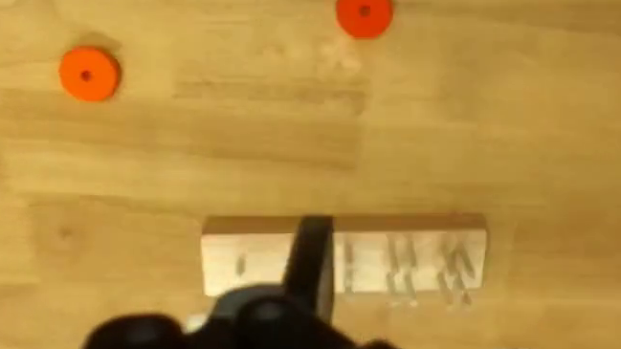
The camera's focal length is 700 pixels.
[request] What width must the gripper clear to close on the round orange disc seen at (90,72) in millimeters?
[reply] 38 millimeters
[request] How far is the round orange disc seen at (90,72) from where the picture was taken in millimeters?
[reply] 456 millimeters
